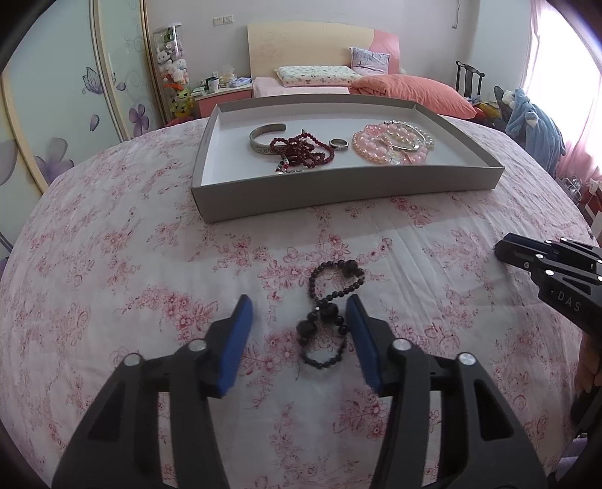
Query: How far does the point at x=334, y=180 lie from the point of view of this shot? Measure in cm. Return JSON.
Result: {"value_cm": 15.6}
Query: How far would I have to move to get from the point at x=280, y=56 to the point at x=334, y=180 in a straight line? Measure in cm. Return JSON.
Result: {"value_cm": 209.8}
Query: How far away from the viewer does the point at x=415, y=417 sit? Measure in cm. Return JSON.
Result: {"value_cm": 4.1}
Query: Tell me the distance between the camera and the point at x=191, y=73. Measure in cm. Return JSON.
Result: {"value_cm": 144.7}
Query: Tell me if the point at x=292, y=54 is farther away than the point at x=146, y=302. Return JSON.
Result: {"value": true}
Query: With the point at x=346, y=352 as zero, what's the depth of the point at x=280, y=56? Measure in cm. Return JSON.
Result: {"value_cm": 139.3}
